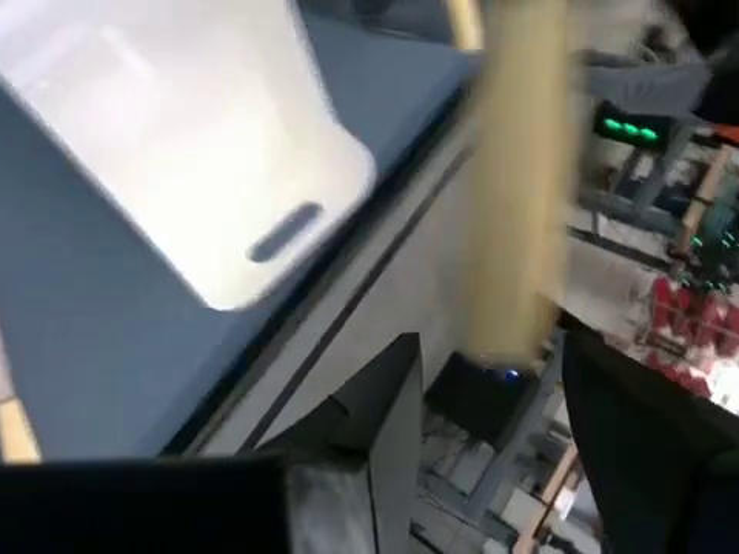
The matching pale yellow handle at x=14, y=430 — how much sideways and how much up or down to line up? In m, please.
0.260 m left, 0.131 m down
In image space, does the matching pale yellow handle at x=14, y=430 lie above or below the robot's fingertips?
below
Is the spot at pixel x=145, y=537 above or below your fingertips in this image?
below
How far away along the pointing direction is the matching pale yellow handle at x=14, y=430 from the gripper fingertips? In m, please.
0.143 m
